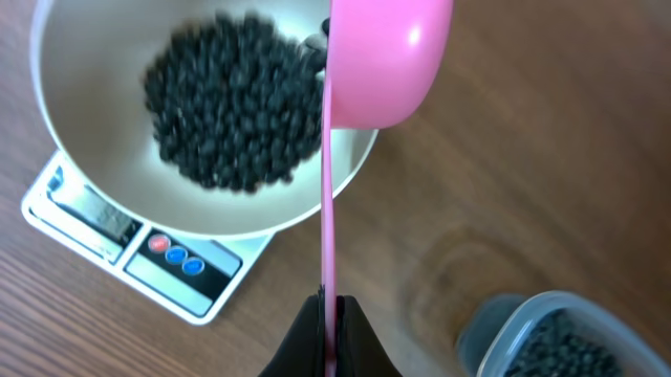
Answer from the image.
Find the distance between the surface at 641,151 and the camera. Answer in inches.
Estimated at 13.3 in.
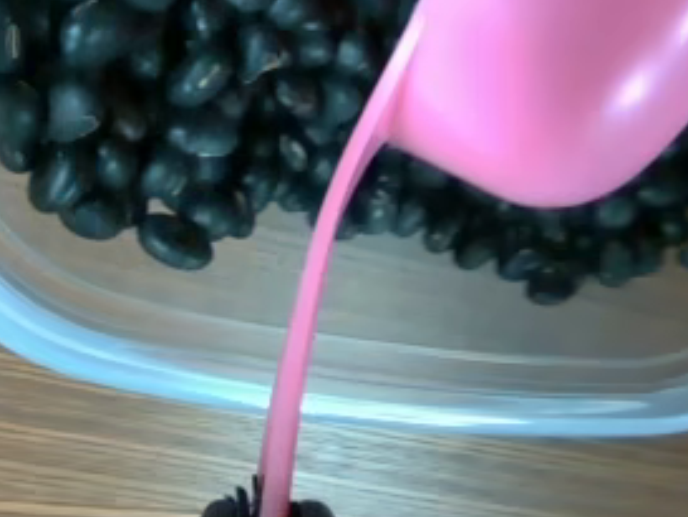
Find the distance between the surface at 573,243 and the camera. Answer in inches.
Estimated at 6.4 in.
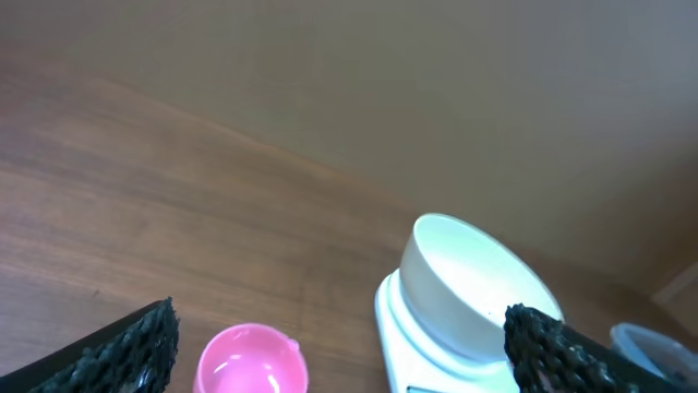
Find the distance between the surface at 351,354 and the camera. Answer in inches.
Estimated at 12.7 in.
